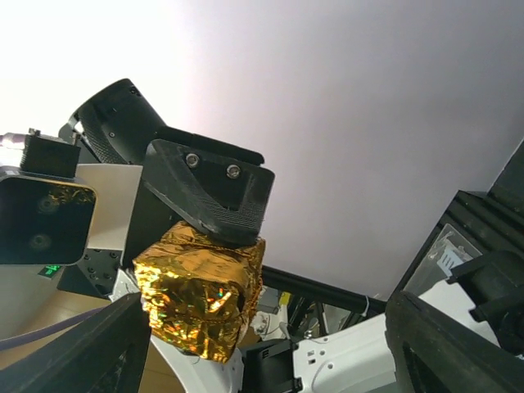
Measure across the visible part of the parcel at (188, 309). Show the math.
Physical size ≈ 3.4 cm
Opposite edges: (179, 349), (206, 236)
Apparent size = √((206 − 179)² + (349 − 236)²) = 116 px
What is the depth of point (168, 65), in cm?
51.8
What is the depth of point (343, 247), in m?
0.643
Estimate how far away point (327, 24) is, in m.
0.488
